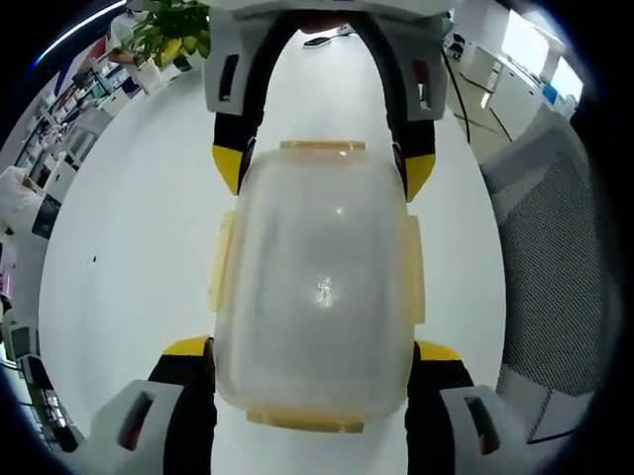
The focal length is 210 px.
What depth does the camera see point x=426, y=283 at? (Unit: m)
0.169m.
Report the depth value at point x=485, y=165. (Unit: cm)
20.9cm.
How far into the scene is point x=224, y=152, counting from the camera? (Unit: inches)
4.1in.
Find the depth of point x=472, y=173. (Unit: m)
0.210m.
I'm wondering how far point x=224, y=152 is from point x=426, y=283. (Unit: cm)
18.8cm.
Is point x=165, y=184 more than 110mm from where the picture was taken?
Yes.
